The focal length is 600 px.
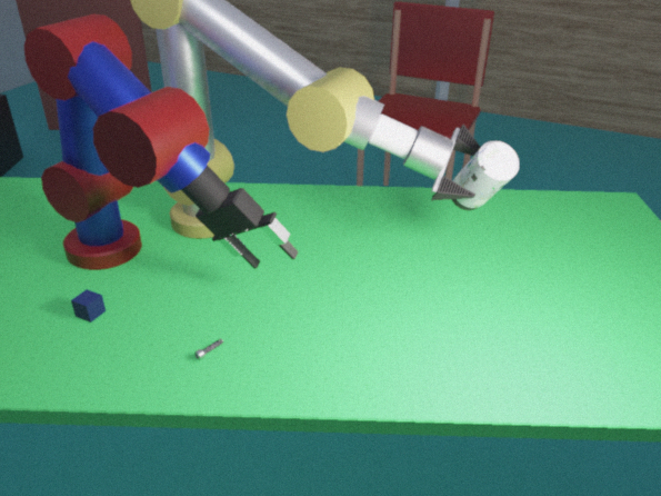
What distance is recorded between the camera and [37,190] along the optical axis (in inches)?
52.49

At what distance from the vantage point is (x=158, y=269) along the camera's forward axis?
1079 mm

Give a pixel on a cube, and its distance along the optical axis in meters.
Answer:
[88, 306], 0.937 meters

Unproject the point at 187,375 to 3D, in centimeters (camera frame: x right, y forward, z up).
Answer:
(-20.6, 85.5, -18.3)

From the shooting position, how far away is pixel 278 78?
2.942 ft

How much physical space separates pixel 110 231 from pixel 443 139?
0.608 meters

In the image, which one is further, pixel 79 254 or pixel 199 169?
pixel 79 254

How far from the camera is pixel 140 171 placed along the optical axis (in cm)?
77.4

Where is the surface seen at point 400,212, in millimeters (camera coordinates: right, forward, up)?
(149, 1269, 74)

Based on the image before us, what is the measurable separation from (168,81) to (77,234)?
33.2 centimetres

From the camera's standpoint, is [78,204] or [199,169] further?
[78,204]

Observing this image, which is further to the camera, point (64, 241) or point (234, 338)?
point (64, 241)

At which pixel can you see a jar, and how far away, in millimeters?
[487, 174], 851 millimeters

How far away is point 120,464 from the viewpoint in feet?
5.136

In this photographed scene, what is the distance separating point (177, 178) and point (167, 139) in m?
0.062

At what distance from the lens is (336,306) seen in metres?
0.995

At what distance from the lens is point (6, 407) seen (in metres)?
0.801

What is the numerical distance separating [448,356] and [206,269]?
1.510ft

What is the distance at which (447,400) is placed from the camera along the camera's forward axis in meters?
0.819
